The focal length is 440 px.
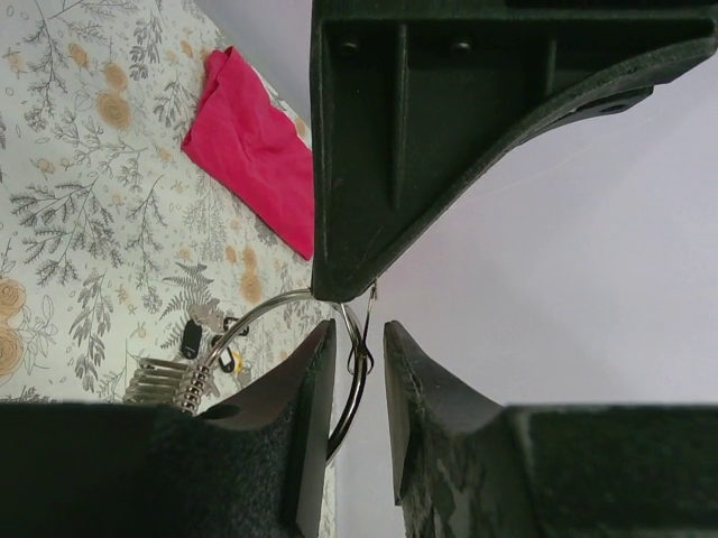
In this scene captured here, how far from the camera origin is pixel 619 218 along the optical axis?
0.671 metres

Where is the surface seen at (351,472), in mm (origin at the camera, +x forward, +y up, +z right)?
(739, -335, -19)

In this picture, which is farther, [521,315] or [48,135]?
[521,315]

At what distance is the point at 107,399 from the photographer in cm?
38.6

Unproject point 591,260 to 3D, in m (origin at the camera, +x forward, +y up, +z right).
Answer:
(0.671, 0.021, 0.352)

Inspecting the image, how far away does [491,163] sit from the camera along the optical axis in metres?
0.120

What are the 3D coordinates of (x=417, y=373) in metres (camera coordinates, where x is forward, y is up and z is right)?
(0.095, -0.022, 0.012)

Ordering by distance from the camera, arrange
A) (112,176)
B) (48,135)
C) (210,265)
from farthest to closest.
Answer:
(210,265), (112,176), (48,135)

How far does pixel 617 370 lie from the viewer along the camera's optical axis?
614mm

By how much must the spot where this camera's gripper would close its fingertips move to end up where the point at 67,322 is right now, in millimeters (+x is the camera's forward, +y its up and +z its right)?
(218, -22, -249)

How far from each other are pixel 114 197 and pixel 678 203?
0.741 meters

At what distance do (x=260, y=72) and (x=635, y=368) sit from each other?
736 mm

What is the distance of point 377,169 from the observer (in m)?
0.127

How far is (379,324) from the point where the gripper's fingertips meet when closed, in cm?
65.4

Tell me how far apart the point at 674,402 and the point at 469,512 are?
26.94 inches

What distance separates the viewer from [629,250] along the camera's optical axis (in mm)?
651

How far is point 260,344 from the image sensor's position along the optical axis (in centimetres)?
60.1

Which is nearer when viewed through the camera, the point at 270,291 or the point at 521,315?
the point at 270,291

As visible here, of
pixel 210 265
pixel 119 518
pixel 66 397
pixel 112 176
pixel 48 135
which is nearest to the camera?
pixel 119 518

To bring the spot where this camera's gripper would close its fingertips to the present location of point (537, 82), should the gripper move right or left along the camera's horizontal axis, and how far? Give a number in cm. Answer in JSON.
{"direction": "right", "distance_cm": 4.6}

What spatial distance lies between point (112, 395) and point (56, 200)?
0.179 meters

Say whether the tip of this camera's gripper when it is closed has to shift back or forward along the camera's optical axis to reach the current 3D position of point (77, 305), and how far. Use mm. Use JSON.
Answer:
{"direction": "forward", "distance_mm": 228}

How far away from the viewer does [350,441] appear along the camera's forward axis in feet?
2.483

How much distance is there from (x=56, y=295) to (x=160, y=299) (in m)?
0.107

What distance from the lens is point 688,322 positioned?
0.593 meters

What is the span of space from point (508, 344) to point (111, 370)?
1.784 feet

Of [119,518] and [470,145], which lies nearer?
[119,518]
